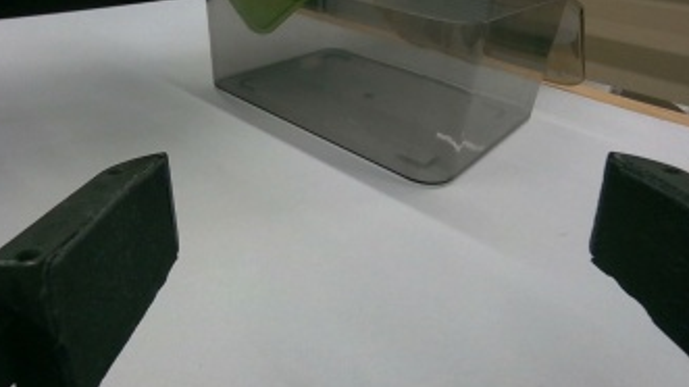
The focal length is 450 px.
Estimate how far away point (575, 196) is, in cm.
27.1
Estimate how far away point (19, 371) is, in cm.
6.0
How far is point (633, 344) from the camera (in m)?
0.180
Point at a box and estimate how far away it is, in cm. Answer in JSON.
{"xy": [402, 67], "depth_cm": 24.6}
